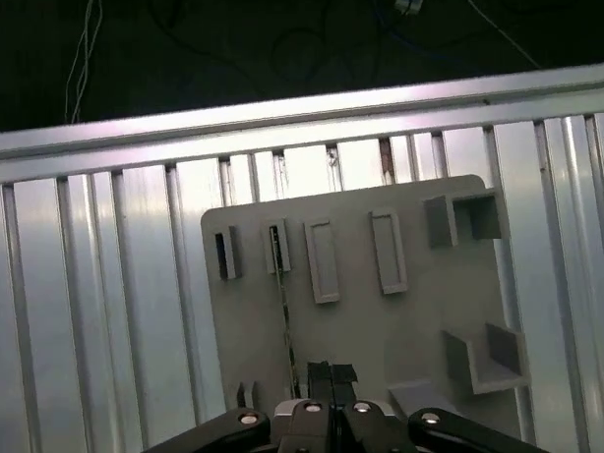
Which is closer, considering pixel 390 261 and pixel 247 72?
pixel 390 261

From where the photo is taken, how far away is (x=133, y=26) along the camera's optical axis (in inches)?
44.33

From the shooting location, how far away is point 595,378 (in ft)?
0.943

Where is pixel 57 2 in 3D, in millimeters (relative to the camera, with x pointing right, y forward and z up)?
(-713, 1132, 655)

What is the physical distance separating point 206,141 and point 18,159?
141 millimetres

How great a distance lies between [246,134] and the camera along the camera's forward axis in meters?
0.289

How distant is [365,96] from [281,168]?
82mm

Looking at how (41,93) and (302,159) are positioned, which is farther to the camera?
(41,93)

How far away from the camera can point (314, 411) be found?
11.7 cm

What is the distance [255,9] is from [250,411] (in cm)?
123.4

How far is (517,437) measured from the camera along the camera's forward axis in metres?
0.277

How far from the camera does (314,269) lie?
0.878 feet

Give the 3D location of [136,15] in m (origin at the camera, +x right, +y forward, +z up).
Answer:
(-0.482, 1.127, 0.616)

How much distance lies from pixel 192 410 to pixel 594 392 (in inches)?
11.75

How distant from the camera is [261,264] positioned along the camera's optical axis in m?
0.277

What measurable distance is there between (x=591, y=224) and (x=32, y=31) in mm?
1422

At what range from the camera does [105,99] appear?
43.87 inches

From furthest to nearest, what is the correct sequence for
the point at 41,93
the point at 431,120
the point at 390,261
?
the point at 41,93 > the point at 431,120 > the point at 390,261

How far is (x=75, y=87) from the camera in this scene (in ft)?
3.670

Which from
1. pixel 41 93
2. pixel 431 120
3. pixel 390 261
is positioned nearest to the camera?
pixel 390 261

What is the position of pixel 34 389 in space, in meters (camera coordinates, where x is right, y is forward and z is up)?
(-0.193, 0.279, -0.118)

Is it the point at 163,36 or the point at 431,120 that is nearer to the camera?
the point at 431,120

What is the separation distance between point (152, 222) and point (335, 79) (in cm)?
96.3
